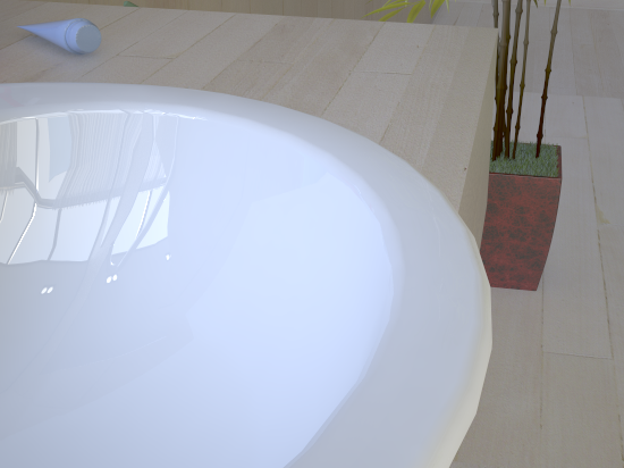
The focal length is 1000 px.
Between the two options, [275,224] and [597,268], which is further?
[597,268]

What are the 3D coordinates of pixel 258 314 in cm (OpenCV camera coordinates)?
(-3, 4, 58)

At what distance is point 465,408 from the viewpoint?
35cm

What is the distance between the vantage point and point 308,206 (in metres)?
0.57

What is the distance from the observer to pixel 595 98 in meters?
3.34

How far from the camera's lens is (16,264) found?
642 millimetres

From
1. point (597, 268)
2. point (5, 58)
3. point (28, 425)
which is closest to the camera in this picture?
point (28, 425)

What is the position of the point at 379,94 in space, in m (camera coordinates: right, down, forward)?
(0.05, -0.10, 0.71)

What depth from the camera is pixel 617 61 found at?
479 centimetres

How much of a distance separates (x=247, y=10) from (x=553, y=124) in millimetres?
1405

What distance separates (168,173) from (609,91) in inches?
157

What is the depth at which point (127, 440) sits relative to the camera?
0.56 meters

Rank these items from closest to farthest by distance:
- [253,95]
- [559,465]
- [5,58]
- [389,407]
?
[389,407] → [253,95] → [5,58] → [559,465]

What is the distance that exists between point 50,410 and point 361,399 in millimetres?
305

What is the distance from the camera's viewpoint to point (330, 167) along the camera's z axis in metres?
0.56

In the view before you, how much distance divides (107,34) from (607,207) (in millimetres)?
1861

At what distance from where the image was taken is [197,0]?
5.56 ft

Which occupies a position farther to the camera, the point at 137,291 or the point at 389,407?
the point at 137,291

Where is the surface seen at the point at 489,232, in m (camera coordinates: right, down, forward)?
(0.36, 0.00, 2.03)

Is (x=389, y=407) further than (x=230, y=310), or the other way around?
(x=230, y=310)

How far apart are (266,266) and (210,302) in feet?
0.15

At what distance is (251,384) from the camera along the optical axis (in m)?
0.54

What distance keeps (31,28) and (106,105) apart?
0.72 ft
